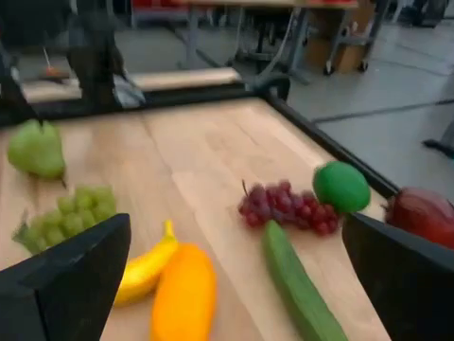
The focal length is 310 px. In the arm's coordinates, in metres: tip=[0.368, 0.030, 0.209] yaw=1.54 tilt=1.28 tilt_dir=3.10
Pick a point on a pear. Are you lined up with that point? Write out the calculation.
Pear: at (36, 157)
Where the gripper would land if lowered vertically: below the picture
Gap right in the picture ≈ -0.236 m
Gap up in the picture ≈ 0.268 m
Picture right, in the arm's axes = (cos(yaw), sin(yaw)) = (cos(1.54), sin(1.54)) = (0.031, 1.000)
Picture up, in the arm's axes = (-sin(yaw), cos(yaw)) = (-1.000, 0.031)
Move = gap right × picture right + gap up × picture up = -0.236 × (0.031, 1.000) + 0.268 × (-1.000, 0.031) = (-0.275, -0.228) m
Goal = tip + move = (0.368, 0.030) + (-0.275, -0.228) = (0.093, -0.198) m
Length of the move = √((-0.275)² + (-0.228)²) = 0.357 m
Lined up (within 0.02 m)? 0.357 ≥ 0.02, so no
